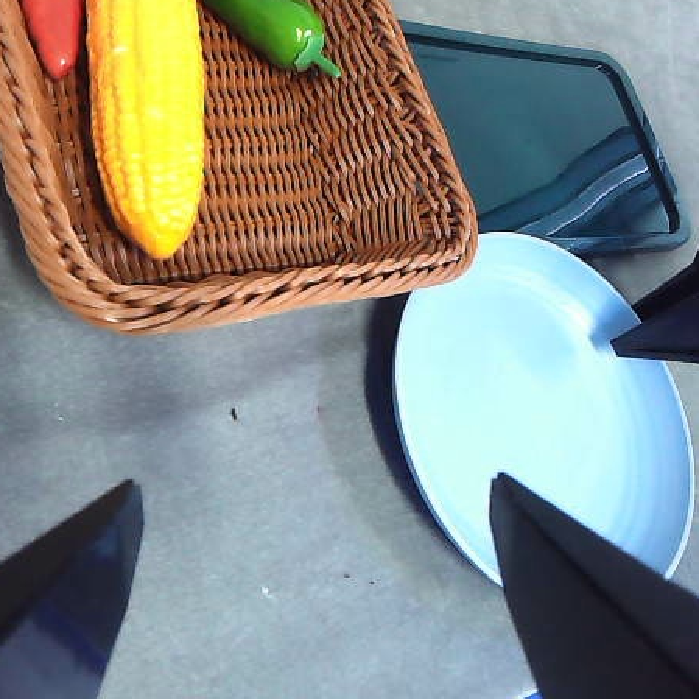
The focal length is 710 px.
Compute the x-y correction (tool frame, no approach) needed to point the gripper at the green pepper.
(a) right by 0.031 meters, up by 0.096 meters (b) left by 0.031 meters, up by 0.096 meters (c) right by 0.031 meters, down by 0.096 meters (d) left by 0.031 meters, down by 0.096 meters
b

depth from camera for the basket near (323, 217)
(a) 0.353 meters (b) 0.539 meters
a

How much more must the gripper move forward for its fingers to be level with the carrot?
(a) 0.213 meters (b) 0.369 meters
a

